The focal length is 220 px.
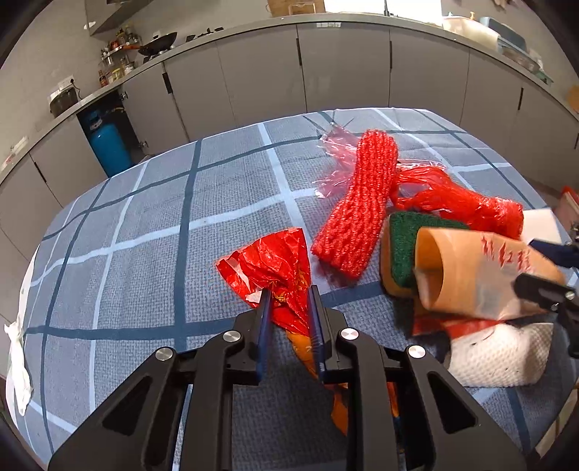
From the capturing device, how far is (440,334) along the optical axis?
0.11 metres

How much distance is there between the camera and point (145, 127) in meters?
1.26

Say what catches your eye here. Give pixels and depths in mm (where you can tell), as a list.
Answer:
- knotted red plastic bag [460, 203]: 134 mm
- blue checked tablecloth [145, 232]: 209 mm
- white textured cloth wad [499, 355]
- green-and-yellow scouring sponge [402, 250]: 124 mm
- red foam net sleeve [358, 210]
- tan printed food pouch [470, 275]: 80 mm

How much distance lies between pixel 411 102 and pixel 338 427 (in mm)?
1234

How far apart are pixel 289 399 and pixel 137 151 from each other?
77.81 inches

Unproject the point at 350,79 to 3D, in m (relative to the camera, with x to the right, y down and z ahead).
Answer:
(0.304, -0.761, 0.843)

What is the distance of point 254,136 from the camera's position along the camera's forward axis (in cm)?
30.4

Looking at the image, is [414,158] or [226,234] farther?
[414,158]

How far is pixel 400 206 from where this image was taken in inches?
6.23

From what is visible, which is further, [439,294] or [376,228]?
[376,228]

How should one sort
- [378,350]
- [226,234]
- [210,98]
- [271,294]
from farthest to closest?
[210,98] → [226,234] → [271,294] → [378,350]

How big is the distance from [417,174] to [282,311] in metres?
0.16

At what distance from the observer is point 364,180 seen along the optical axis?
14.3cm

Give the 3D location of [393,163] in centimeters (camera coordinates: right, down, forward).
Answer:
(7.8, -5.4, 14.3)

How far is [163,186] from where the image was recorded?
0.26m

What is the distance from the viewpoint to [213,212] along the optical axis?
0.21 metres

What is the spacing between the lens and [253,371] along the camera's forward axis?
64 mm

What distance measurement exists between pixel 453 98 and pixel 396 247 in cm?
120.6
